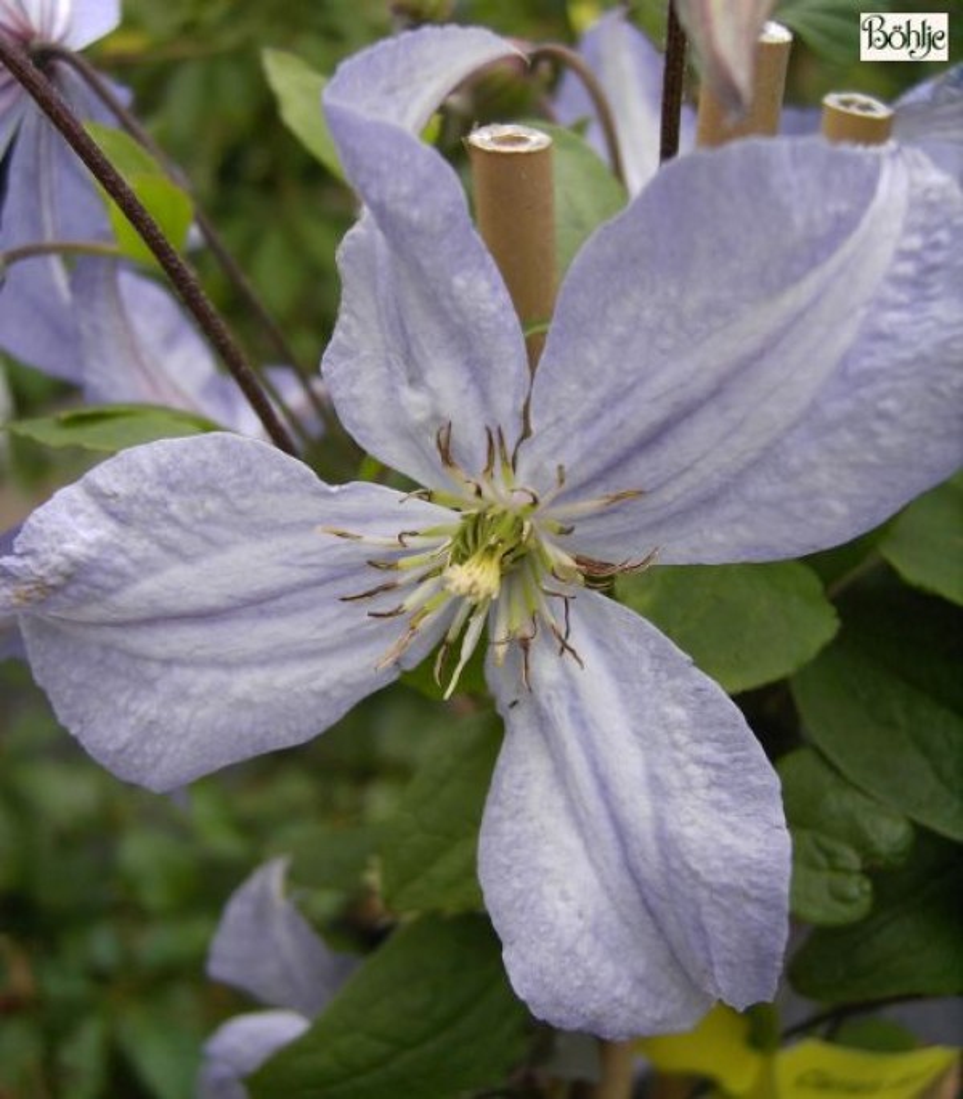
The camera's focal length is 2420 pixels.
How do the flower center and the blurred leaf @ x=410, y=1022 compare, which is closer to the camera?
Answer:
The flower center is closer to the camera.
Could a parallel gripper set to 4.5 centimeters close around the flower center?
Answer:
Yes.
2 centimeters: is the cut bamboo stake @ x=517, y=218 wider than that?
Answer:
No.
